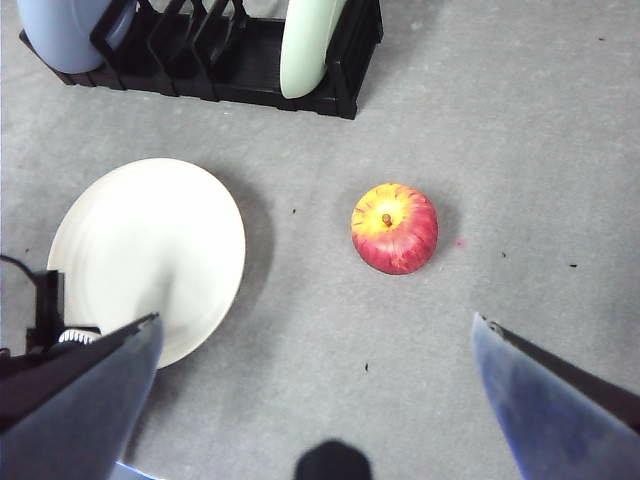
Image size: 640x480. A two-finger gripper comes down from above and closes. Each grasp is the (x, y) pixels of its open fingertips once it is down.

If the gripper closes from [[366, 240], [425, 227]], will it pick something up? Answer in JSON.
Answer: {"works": false, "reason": "too_narrow"}

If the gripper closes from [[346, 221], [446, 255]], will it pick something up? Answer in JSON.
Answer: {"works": true}

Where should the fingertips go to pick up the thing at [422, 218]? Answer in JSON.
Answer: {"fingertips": [[342, 244], [450, 224]]}

